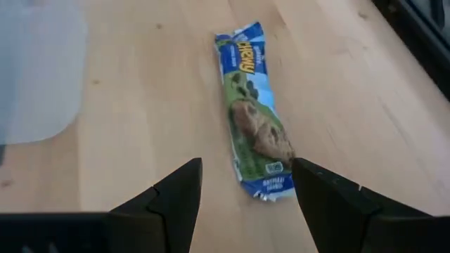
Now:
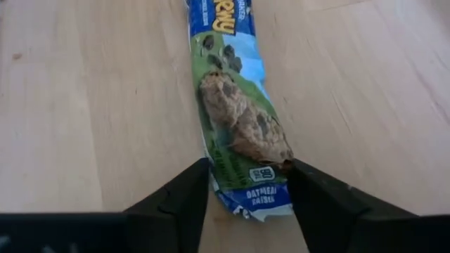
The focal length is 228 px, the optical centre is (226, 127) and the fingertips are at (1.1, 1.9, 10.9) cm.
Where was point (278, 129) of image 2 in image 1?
[285, 138]
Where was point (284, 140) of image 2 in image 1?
[289, 145]
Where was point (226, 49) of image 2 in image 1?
[248, 83]
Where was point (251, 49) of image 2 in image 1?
[265, 84]
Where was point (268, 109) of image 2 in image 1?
[278, 124]
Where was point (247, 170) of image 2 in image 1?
[264, 165]
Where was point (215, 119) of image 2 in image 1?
[242, 130]
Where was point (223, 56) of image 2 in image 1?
[246, 88]
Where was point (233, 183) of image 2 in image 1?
[253, 174]
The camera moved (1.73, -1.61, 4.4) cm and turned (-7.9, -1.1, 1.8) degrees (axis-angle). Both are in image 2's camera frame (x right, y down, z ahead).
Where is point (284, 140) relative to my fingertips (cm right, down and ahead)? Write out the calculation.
Match in image 1: (289, 145)
Lens distortion: small
With the camera's turn undone = (289, 145) rotated by (7.9, 1.1, -1.8) degrees = (294, 111)
Parallax in y = 111 - 140 = -29 px
Pixels from centre = 111 - 127 = -16 px
Depth = (focal length * move down - pixels from centre * move ahead) / parallax = (228 * (-1.61) - (-16) * 4.4) / (-29) = (-367.08 - (-70.4)) / (-29) = -296.68 / (-29) = 10.2 cm
Right of the camera = (x - centre x) * depth / focal length = (284 - 226) * 10.2 / 228 = 2.6 cm
Down from the camera = (y - centre y) * depth / focal length = (140 - 127) * 10.2 / 228 = 0.6 cm
From the fingertips = (right, down, depth) - fingertips = (2.6, 0.6, 10.2) - (1.1, 1.9, 10.9) = (1.5, -1.3, -0.7) cm
Is that point where the fingertips would close? maybe
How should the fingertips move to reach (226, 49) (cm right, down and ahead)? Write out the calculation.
Match in image 1: (248, 83)
Lens distortion: small
With the camera's turn undone = (248, 83) rotated by (7.9, 1.1, -1.8) degrees = (251, 48)
Parallax in x = 251 - 226 = 25 px
Pixels from centre = 251 - 226 = 25 px
Depth = (focal length * move right - pixels from centre * move ahead) / parallax = (228 * 1.73 - 25 * 4.4) / 25 = (394.44 - 110) / 25 = 284.44 / 25 = 11.4 cm
Right of the camera = (x - centre x) * depth / focal length = (226 - 226) * 11.4 / 228 = 0.0 cm
Down from the camera = (y - centre y) * depth / focal length = (49 - 127) * 11.4 / 228 = -3.9 cm
From the fingertips = (right, down, depth) - fingertips = (0.0, -3.9, 11.4) - (1.1, 1.9, 10.9) = (-1.1, -5.8, 0.5) cm
Is that point where the fingertips would close? no
